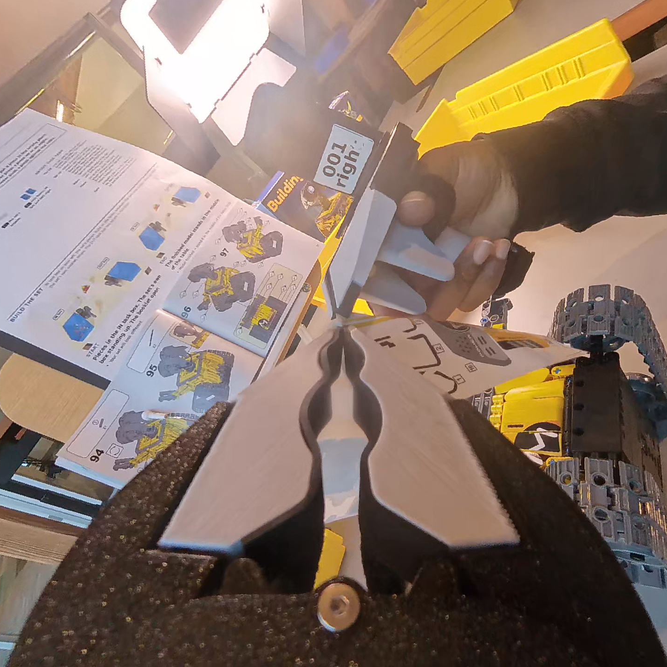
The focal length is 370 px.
<question>Work out how far the spot at pixel [94, 86] is from the larger printed page at pixel [49, 233].
[A] 613.1 cm
[B] 431.2 cm</question>
<answer>[B]</answer>
<question>Need the farther of the spot at pixel [3, 78] and the larger printed page at pixel [49, 233] from the camera.
[A] the larger printed page at pixel [49, 233]
[B] the spot at pixel [3, 78]</question>
<answer>[B]</answer>
<question>Camera distance of the spot at pixel [77, 67]?
[A] 203.7 cm
[B] 651.2 cm
[C] 364.2 cm
[D] 1164.4 cm</question>
<answer>[C]</answer>
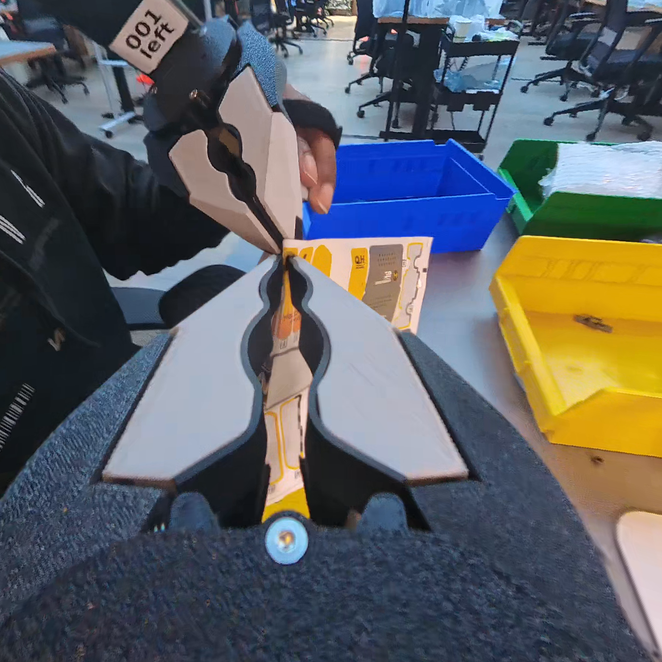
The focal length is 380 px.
<question>Work out how far the green bin at pixel [619, 203] is from the yellow bin at pixel [619, 358].
[A] 7.5 cm
[B] 13.0 cm
[C] 22.4 cm</question>
<answer>[C]</answer>
<question>Need the farther of the yellow bin at pixel [619, 358] and the spot at pixel [34, 356] from the camera.
[A] the yellow bin at pixel [619, 358]
[B] the spot at pixel [34, 356]</question>
<answer>[A]</answer>
<question>Camera distance of the green bin at pixel [619, 203]?
[A] 53.7 cm
[B] 91.9 cm</question>
<answer>[A]</answer>
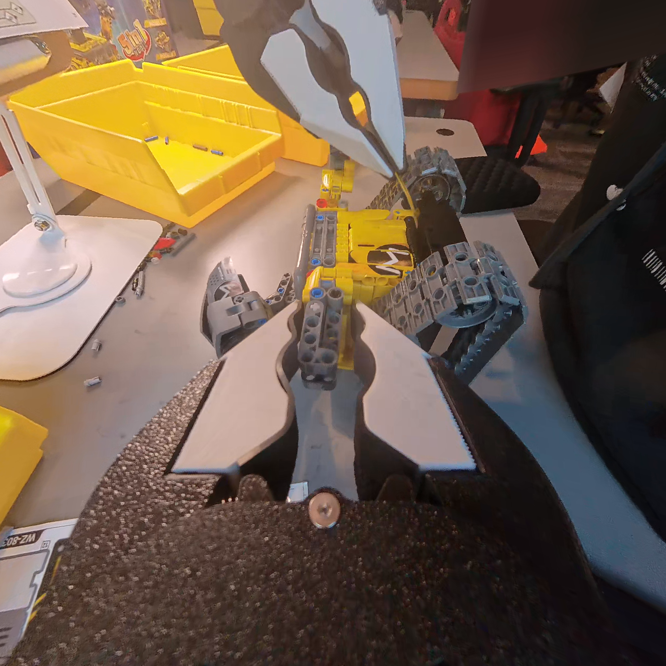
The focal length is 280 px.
<question>Work out how far the grey track at pixel [450, 284] is from the grey beam at pixel [321, 342].
[A] 2.7 cm
[B] 1.7 cm
[C] 6.6 cm
[D] 4.2 cm</question>
<answer>[C]</answer>
<question>Need the farther of the thin yellow strip at pixel [407, 194] and the grey beam at pixel [321, 342] from the camera.
[A] the grey beam
[B] the thin yellow strip</question>
<answer>[B]</answer>
<question>Camera distance of the spot at pixel [288, 556]?
[A] 1.0 cm
[B] 9.9 cm
[C] 2.1 cm
[D] 4.6 cm</question>
<answer>[D]</answer>
